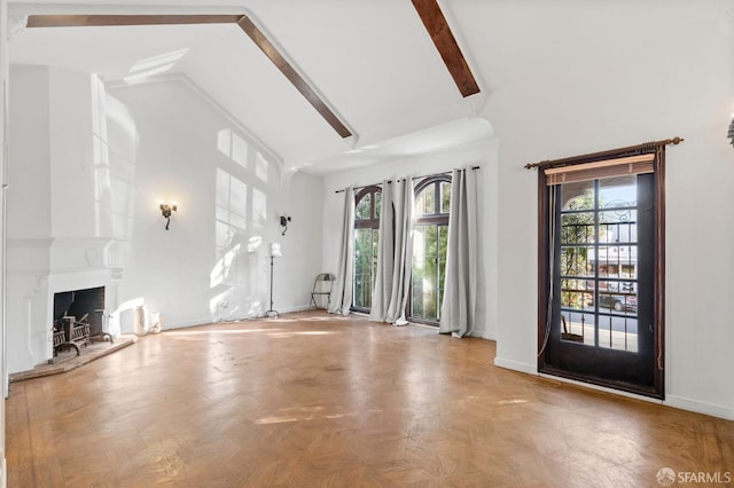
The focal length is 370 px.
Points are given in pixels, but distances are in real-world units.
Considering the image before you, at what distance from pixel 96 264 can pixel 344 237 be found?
167 inches

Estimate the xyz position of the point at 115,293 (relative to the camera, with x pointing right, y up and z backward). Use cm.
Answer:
(-360, -71, -528)

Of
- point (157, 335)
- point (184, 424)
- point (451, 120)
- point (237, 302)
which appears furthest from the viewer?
point (237, 302)

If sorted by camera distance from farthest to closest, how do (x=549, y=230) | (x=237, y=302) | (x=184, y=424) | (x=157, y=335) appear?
1. (x=237, y=302)
2. (x=157, y=335)
3. (x=549, y=230)
4. (x=184, y=424)

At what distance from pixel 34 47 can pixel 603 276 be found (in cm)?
616

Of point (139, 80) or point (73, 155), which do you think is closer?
point (73, 155)

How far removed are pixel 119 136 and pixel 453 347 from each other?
564cm

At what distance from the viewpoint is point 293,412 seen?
9.98 ft

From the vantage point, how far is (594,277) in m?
3.69

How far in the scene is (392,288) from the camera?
6.79 meters

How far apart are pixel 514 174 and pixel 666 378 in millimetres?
2375

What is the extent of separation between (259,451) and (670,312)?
11.5 feet

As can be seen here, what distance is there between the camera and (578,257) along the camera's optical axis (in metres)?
3.78

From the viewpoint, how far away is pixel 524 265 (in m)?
4.10

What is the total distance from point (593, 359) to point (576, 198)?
1624 millimetres

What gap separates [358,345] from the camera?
17.0 ft

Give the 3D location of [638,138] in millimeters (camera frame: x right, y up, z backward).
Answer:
(2478, 969, -3379)

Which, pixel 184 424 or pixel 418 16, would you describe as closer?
pixel 184 424

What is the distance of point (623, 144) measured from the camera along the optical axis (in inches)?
136

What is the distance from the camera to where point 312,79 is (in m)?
5.29

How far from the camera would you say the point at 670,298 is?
126 inches

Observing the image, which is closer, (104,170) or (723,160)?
(723,160)

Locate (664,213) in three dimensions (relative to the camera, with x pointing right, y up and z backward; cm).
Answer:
(261, 27, -324)
